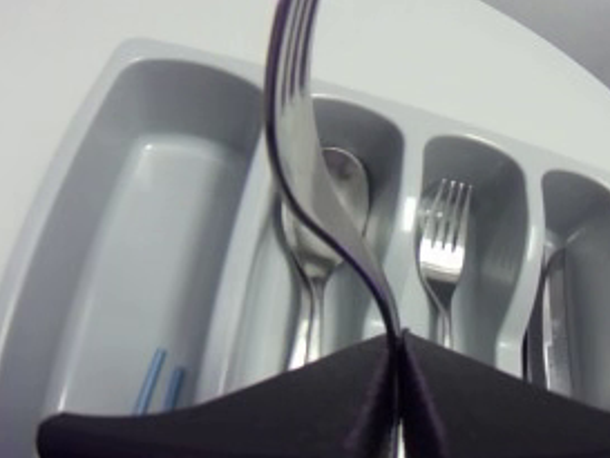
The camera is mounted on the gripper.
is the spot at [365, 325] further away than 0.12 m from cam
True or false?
True.

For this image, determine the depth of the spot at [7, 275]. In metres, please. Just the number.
0.169

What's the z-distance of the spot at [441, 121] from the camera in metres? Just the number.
0.241

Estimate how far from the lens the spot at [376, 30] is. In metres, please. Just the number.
0.361

